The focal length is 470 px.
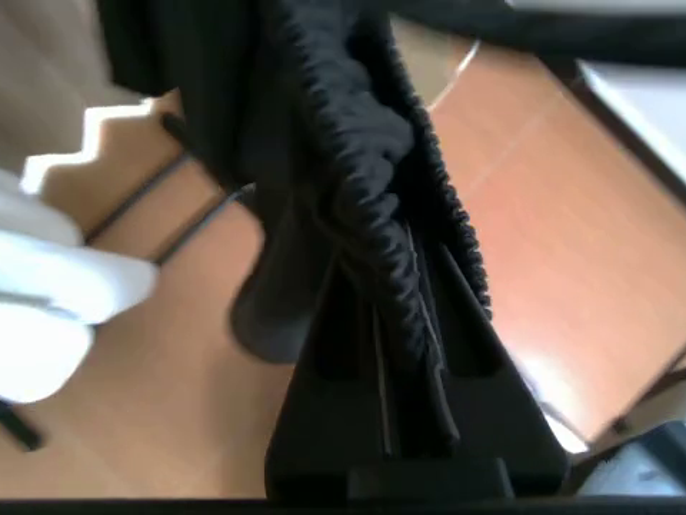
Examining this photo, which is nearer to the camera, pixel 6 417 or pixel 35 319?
pixel 35 319

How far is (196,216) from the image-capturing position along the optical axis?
46.88 inches

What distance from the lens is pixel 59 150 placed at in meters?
1.103

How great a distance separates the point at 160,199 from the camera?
3.903ft

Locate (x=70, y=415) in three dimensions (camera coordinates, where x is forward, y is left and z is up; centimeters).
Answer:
(107.6, 63.4, -36.9)

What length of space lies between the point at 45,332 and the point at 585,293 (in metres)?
1.323

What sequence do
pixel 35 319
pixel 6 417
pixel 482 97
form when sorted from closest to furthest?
pixel 35 319, pixel 6 417, pixel 482 97

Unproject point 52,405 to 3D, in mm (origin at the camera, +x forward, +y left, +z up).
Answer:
(1075, 677, -345)

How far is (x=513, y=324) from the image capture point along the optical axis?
1.253m

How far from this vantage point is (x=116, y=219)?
1.164 metres

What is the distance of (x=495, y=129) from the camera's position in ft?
4.494

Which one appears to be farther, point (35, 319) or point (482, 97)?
point (482, 97)

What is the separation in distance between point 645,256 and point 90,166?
5.211 feet

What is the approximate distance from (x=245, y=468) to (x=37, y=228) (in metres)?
0.708

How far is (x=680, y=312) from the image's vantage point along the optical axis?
4.399ft

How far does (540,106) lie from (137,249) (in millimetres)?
1240

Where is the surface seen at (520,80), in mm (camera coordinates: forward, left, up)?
(1416, -557, 552)

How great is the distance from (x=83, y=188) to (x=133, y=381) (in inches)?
19.63

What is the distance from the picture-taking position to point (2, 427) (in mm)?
1052

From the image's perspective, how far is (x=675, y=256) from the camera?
4.522ft

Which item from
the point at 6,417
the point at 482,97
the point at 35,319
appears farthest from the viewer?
the point at 482,97

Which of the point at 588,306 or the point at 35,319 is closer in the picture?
the point at 35,319

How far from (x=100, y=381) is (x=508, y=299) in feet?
3.495
